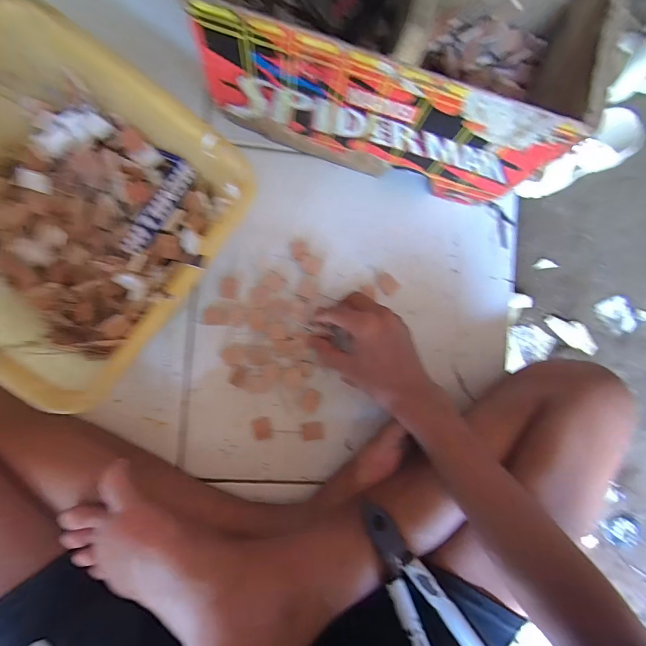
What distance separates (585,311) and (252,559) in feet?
2.098

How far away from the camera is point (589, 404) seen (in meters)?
0.375

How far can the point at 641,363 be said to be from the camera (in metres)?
0.630

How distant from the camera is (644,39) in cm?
56.9

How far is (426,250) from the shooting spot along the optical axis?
464mm

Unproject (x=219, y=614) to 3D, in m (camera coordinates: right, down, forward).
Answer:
(-0.087, 0.244, 0.303)

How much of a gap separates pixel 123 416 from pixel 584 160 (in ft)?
2.407

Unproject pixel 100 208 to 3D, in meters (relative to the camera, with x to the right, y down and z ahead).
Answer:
(-0.230, -0.119, 0.373)

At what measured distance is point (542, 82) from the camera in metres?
0.389

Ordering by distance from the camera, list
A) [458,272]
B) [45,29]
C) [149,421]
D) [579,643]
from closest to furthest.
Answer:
[579,643]
[45,29]
[149,421]
[458,272]

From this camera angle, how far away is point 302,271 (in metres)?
0.433

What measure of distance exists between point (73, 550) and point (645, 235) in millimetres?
962

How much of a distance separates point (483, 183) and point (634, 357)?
1.581ft

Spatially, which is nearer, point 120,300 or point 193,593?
point 193,593

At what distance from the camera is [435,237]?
0.465 meters

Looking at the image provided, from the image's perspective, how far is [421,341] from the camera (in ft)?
1.498

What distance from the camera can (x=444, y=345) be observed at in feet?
1.511

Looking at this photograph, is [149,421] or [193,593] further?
[149,421]

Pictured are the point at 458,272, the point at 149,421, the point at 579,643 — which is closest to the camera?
the point at 579,643

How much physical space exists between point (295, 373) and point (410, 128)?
0.284 meters

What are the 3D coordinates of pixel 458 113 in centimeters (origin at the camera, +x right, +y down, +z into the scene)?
(11.6, -17.9, 30.8)

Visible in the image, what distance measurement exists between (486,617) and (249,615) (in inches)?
8.58

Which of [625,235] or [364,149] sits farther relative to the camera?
[625,235]
